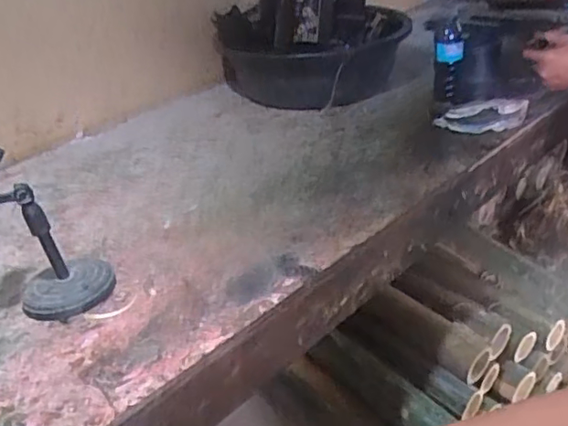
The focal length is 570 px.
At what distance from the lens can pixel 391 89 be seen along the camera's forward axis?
1.345 meters

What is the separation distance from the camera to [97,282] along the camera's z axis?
0.691 meters

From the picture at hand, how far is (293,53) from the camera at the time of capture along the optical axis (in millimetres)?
1117

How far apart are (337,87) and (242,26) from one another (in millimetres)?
240

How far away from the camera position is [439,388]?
0.994m

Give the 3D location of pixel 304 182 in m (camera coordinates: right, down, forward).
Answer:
(0.033, -0.050, 0.923)

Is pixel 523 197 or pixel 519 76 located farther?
pixel 523 197

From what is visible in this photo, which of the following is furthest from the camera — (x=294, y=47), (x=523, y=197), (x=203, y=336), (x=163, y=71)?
(x=523, y=197)

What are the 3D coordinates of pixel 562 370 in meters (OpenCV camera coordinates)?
(0.584, 0.331, 1.175)

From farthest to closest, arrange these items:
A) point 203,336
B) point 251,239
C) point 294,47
1. point 294,47
2. point 251,239
3. point 203,336

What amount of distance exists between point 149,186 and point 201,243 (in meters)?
0.233

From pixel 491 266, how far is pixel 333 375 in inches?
18.67

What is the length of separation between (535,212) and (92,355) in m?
1.349

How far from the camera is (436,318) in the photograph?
1056 mm

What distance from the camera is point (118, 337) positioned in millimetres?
629

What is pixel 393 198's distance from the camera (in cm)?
84.9

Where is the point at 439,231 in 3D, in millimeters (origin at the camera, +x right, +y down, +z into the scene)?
(255, 31, 926)

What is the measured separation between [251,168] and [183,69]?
0.418 meters

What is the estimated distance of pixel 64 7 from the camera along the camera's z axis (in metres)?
0.998

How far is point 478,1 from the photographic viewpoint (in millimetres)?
2315

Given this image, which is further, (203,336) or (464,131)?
(464,131)

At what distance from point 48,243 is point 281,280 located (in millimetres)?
278

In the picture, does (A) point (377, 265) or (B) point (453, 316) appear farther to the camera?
(B) point (453, 316)
